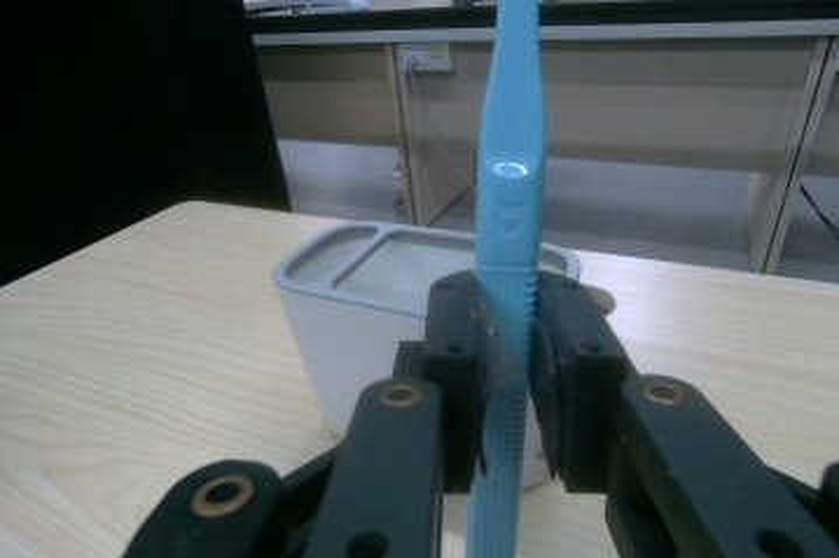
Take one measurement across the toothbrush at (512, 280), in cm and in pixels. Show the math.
Real size ≈ 1.1 cm
Endpoints: (478, 279), (536, 281)
Apparent size = √((536 − 478)² + (281 − 279)²) = 58 px
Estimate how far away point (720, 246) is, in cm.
169.2
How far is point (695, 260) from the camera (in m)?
1.631
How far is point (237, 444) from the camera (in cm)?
31.2
